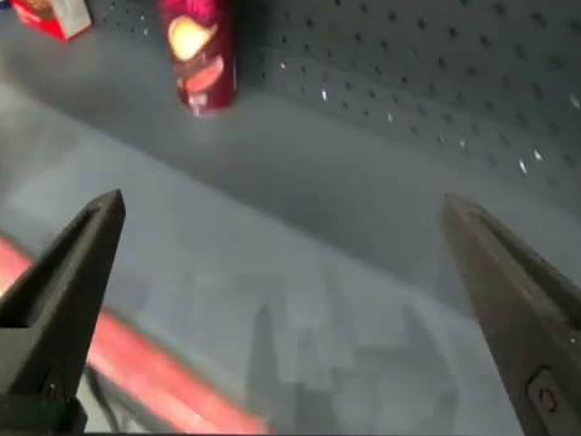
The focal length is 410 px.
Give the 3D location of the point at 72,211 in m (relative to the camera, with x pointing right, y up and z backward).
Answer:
(-0.192, 0.006, -0.347)

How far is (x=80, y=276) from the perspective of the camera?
8.7cm

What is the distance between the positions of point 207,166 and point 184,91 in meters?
0.091

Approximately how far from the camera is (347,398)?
27.3 cm

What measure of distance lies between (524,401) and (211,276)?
25.4cm

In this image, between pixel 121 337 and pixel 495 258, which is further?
pixel 121 337

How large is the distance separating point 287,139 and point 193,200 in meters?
0.112

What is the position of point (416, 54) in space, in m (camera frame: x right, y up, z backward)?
(0.106, 0.139, -0.357)

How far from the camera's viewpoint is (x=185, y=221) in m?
0.346

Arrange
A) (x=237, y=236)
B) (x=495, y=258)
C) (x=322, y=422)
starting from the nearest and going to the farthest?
(x=495, y=258) → (x=322, y=422) → (x=237, y=236)

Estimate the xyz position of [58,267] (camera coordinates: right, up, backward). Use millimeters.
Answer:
(-52, -11, -87)

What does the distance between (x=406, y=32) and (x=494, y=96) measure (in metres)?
0.090

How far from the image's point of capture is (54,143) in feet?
1.289

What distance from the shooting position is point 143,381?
0.285m

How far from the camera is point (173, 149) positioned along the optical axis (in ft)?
1.284

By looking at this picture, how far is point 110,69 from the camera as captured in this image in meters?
0.463

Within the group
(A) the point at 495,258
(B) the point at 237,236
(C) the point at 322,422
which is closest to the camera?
(A) the point at 495,258

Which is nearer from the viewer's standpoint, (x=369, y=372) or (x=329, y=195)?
(x=369, y=372)

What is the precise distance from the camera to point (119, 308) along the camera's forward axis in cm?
30.2

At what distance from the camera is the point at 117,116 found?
0.417 m

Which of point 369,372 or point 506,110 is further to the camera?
point 506,110

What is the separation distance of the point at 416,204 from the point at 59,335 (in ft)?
1.068

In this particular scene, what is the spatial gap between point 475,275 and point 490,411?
0.703 feet
